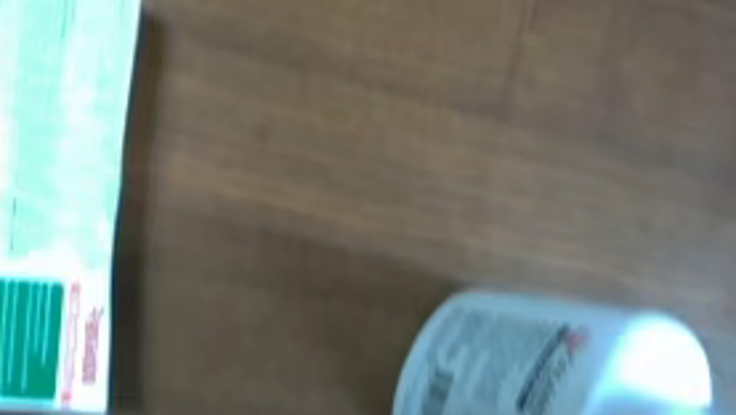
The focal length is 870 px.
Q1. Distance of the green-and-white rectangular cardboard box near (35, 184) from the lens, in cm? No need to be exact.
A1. 22 cm

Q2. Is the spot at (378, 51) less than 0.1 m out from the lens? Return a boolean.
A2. false

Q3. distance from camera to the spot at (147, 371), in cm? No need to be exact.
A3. 25 cm

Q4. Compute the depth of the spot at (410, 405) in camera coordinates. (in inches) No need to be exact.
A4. 10 in

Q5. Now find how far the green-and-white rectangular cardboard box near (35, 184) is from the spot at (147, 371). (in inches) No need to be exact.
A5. 3 in

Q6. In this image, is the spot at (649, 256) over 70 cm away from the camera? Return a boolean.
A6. false

